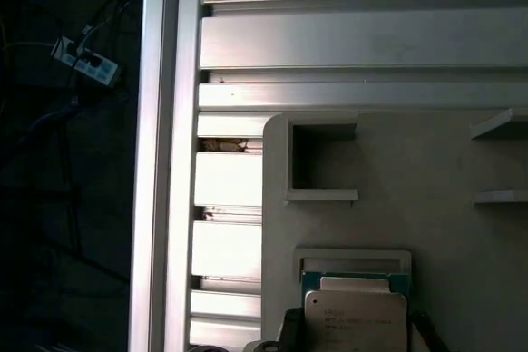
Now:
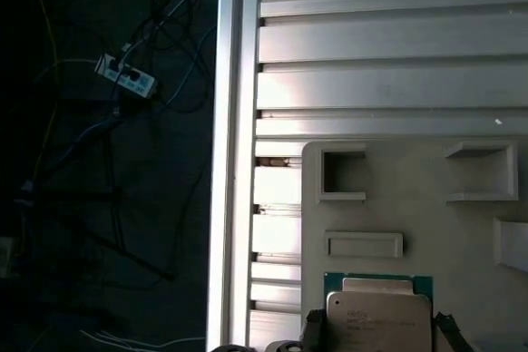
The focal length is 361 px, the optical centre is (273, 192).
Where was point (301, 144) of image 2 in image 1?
[263, 120]
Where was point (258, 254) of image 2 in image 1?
[202, 277]
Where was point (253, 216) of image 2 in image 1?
[194, 223]
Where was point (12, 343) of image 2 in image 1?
out of view
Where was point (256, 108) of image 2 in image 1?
[199, 68]
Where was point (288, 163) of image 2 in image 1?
[244, 148]
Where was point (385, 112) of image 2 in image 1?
[383, 74]
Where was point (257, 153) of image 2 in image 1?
[200, 133]
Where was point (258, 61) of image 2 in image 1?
[202, 0]
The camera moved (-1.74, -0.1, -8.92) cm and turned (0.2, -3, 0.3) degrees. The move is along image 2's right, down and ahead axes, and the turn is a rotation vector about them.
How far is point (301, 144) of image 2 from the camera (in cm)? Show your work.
In image 1: (263, 120)
Lens distortion: small
With the camera's turn undone = (263, 120) rotated by (-0.2, 3, -0.3) degrees = (282, 121)
Shift in y = 121 - 144 = -23 px
Pixels from centre = 121 - 192 = -71 px
Depth = (focal length × move down - pixels from centre × move ahead) / shift = (361 × (-0.1) - (-71) × (-8.92)) / (-23) = (-36.1 - 633.32) / (-23) = -669.42 / (-23) = 29.1 cm
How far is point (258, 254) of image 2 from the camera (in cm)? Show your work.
In image 1: (202, 277)
Lens distortion: small
With the camera's turn undone = (202, 277) rotated by (-0.2, 3, -0.3) degrees = (222, 278)
Shift in x = 222 - 258 = -36 px
Pixels from centre = 222 - 273 = -51 px
Depth = (focal length × move right - pixels from centre × move ahead) / shift = (361 × (-1.74) - (-51) × (-8.92)) / (-36) = (-628.14 - 454.92) / (-36) = -1083.06 / (-36) = 30.1 cm
